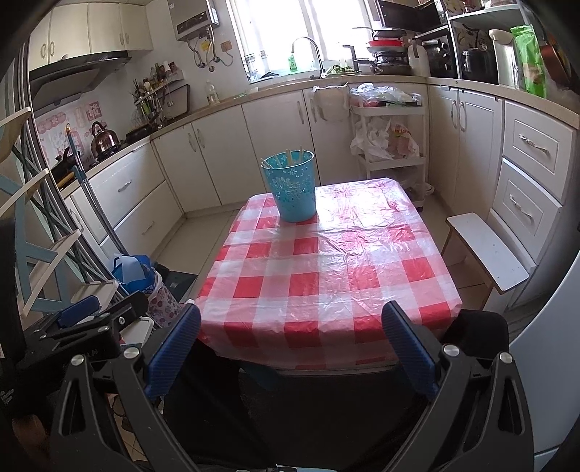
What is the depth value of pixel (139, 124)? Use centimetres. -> About 149.6 cm.
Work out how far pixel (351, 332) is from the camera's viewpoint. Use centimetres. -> About 31.6 cm.
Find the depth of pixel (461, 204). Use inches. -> About 34.5 in.
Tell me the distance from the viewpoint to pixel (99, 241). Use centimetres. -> About 89.3 cm.
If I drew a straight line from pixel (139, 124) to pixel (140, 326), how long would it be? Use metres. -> About 1.928 m.
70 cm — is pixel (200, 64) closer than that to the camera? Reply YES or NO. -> NO.
